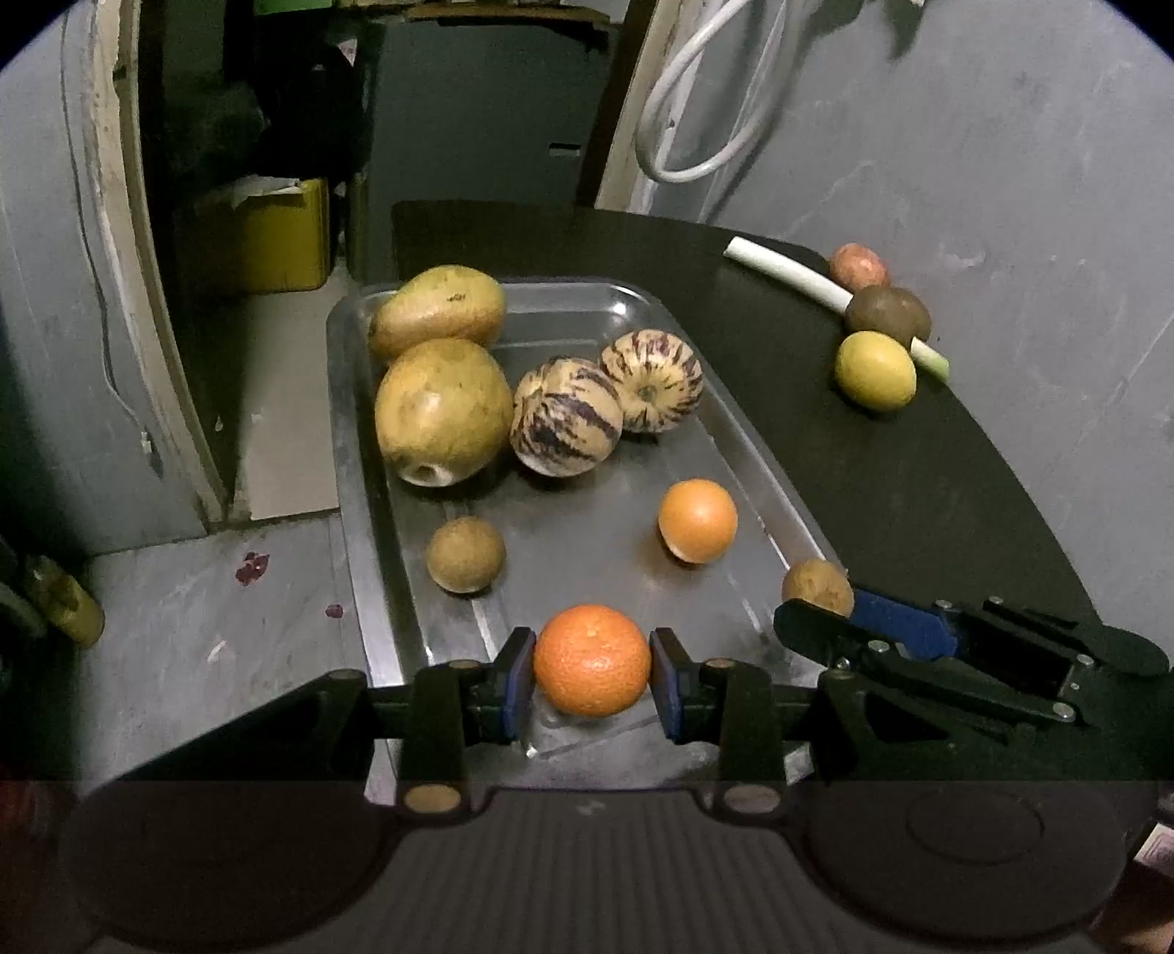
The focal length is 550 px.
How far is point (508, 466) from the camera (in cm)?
24.4
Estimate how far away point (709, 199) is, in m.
0.722
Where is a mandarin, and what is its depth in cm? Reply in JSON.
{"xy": [591, 659], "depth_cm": 14.2}
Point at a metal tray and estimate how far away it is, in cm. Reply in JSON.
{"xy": [353, 470], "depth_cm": 20.1}
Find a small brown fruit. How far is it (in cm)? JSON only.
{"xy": [467, 555], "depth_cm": 18.4}
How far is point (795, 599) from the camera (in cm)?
18.5
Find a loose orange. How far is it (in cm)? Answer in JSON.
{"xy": [698, 519], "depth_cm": 21.5}
